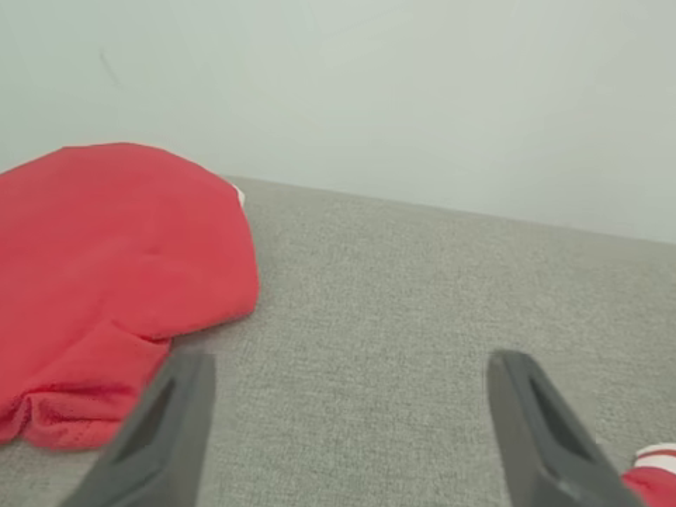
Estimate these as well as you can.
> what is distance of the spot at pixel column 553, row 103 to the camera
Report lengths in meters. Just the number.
0.633
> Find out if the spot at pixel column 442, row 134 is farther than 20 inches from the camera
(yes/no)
Yes
